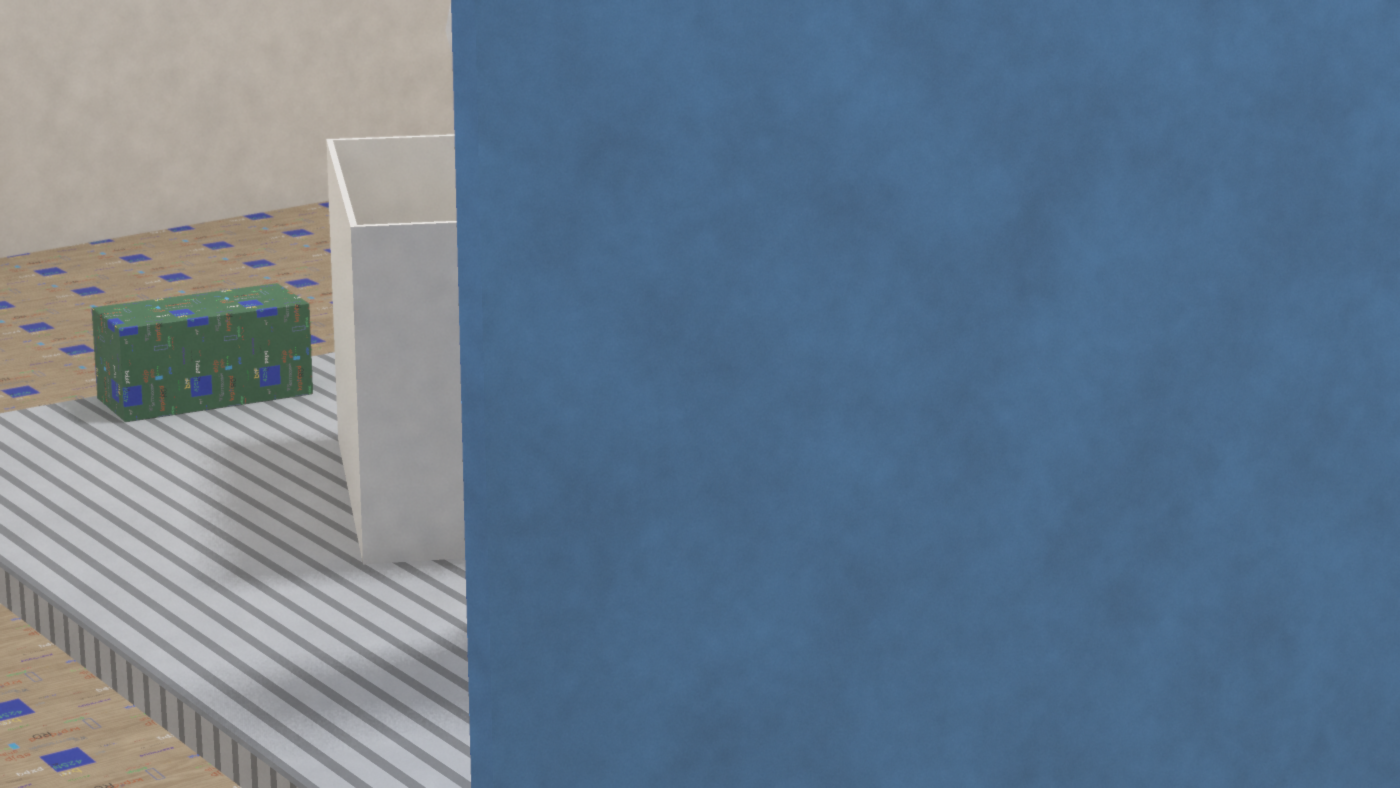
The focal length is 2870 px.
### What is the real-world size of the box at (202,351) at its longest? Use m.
Maybe 0.16 m.

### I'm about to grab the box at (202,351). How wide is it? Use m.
I'd say 0.09 m.

